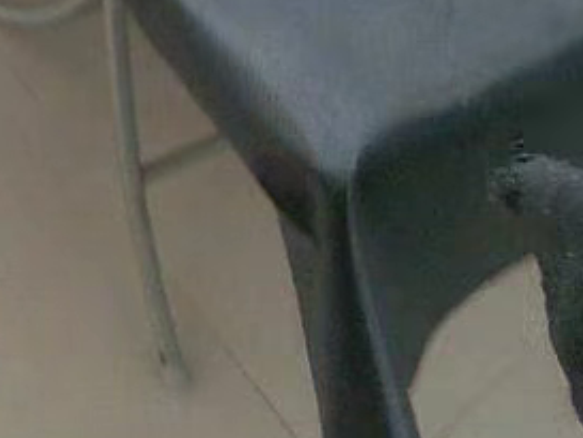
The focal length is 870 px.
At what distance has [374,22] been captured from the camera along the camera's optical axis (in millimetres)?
173

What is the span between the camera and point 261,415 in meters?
0.887

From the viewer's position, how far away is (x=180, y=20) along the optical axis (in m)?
0.171

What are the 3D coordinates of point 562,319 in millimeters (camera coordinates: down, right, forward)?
(10, 29, 99)

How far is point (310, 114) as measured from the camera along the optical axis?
161 millimetres

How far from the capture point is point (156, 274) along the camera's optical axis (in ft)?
2.879

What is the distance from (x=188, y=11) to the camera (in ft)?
0.555

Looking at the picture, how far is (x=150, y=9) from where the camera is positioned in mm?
177

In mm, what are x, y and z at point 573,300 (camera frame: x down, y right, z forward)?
(8, 29, 96)

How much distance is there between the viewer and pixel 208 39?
0.168 metres

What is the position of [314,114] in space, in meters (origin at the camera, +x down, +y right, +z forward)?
(-0.020, 0.004, 0.161)

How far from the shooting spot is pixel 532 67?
178 mm
